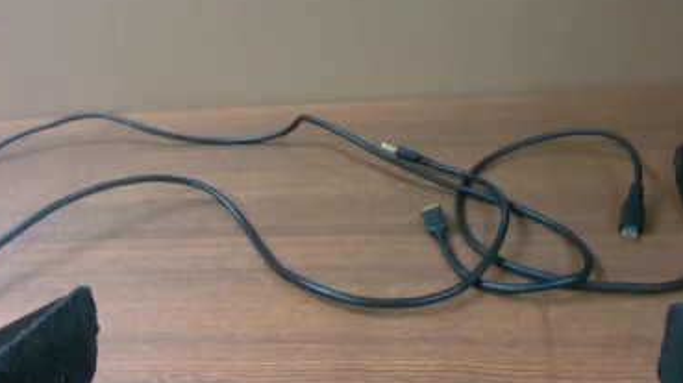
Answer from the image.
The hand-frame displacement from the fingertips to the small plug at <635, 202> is 16.9 centimeters to the right, 15.8 centimeters down and 28.0 centimeters forward.
